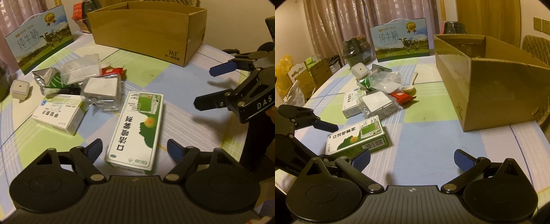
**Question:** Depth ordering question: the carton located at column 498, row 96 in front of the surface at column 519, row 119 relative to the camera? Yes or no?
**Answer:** Yes

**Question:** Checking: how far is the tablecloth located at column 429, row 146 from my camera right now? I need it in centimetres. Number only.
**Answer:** 20.6

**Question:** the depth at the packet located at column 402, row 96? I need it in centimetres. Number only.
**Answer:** 29.6

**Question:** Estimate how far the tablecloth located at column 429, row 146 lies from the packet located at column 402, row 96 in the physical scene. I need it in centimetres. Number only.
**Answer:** 14.2

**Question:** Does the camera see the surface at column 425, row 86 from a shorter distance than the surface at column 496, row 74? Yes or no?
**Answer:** No

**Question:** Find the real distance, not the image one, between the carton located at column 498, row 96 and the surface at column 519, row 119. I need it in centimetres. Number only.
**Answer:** 9.9

